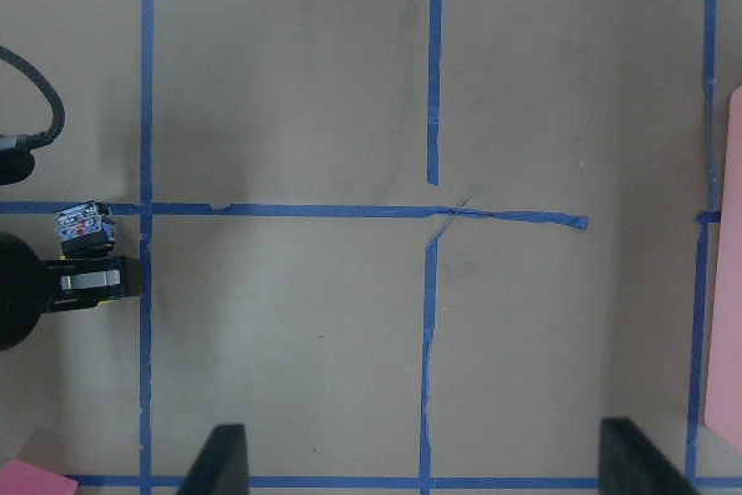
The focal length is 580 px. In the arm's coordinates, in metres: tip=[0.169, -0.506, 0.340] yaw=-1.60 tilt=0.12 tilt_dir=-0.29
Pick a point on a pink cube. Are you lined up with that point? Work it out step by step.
Pink cube: at (21, 493)
Where the gripper would land: (382, 299)
Error right in the image ≈ -0.291 m
Error up in the image ≈ -0.146 m
Image right, in the arm's axes = (cos(yaw), sin(yaw)) = (cos(-1.60), sin(-1.60)) = (-0.029, -1.000)
Image up, in the arm's axes = (-sin(yaw), cos(yaw)) = (1.000, -0.029)
Move = error right × image right + error up × image up = -0.291 × (-0.029, -1.000) + (-0.146) × (1.000, -0.029) = (-0.138, 0.295) m
Target = tip + move = (0.169, -0.506) + (-0.138, 0.295) = (0.031, -0.211) m
Length of the move = √((-0.138)² + 0.295²) = 0.326 m
Lined up (within 0.02 m)? 0.326 ≥ 0.02, so no
